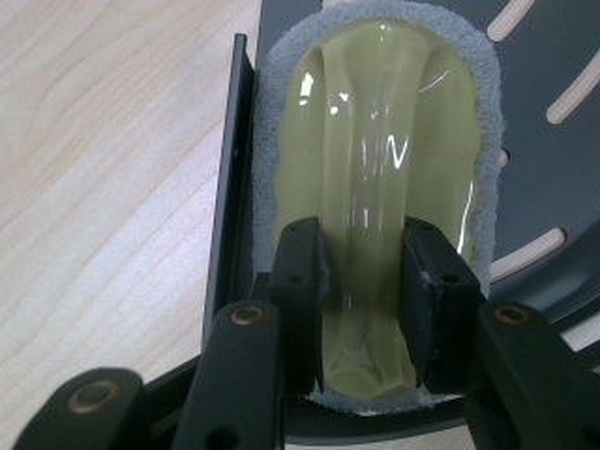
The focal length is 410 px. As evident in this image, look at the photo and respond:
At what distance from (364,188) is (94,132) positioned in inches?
4.67

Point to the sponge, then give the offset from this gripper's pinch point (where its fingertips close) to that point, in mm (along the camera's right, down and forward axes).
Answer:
(372, 177), offset (2, -19, -18)

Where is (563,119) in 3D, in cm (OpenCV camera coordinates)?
(10.5, -4.2, 15.6)

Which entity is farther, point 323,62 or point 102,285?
point 102,285

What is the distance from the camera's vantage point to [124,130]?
16.1 centimetres

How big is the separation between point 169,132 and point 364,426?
127 millimetres

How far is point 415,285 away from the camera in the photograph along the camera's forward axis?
0.277ft

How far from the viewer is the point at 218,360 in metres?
0.06

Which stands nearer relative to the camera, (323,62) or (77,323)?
(323,62)

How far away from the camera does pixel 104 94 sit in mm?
160

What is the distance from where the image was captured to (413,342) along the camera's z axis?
3.39 inches

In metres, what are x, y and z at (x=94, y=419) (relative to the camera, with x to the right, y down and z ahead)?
(-0.026, 0.025, 0.053)

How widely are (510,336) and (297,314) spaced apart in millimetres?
37

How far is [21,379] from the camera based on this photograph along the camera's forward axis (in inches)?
6.68

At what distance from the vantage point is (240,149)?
134 mm

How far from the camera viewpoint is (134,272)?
16.5cm

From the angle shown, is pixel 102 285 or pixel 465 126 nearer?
pixel 465 126

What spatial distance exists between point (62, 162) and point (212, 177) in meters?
0.06
